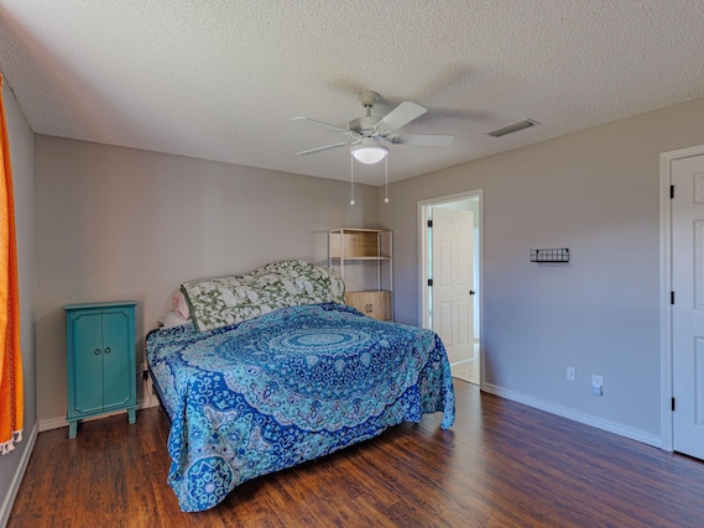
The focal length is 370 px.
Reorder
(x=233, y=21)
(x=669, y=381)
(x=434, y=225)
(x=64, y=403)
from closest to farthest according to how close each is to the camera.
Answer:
(x=233, y=21)
(x=669, y=381)
(x=64, y=403)
(x=434, y=225)

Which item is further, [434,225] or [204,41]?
[434,225]

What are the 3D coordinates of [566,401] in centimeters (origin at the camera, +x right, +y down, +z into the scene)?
(182, 117, 306)

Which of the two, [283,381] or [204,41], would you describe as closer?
[204,41]

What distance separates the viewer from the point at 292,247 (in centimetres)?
438

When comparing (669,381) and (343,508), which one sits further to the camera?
(669,381)

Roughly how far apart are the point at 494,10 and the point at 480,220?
2.38m

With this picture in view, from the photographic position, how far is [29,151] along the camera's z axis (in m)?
2.89

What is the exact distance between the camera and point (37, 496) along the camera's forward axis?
7.20ft

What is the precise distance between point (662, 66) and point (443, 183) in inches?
90.8

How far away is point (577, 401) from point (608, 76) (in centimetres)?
244

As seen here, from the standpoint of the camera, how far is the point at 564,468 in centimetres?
230

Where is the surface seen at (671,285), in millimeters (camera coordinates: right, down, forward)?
(2221, 146, 2469)

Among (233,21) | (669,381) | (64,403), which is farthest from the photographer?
(64,403)

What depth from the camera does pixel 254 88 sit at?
228 cm

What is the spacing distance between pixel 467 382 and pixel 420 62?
329cm

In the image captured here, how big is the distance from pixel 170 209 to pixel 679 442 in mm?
4540

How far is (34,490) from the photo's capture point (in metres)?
2.25

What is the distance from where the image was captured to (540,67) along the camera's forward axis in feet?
6.52

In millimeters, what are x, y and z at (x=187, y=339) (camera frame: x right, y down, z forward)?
(-1303, 601, 3008)

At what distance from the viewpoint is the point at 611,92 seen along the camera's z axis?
2.26m

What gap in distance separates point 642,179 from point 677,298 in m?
0.87

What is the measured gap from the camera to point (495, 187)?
3593 mm
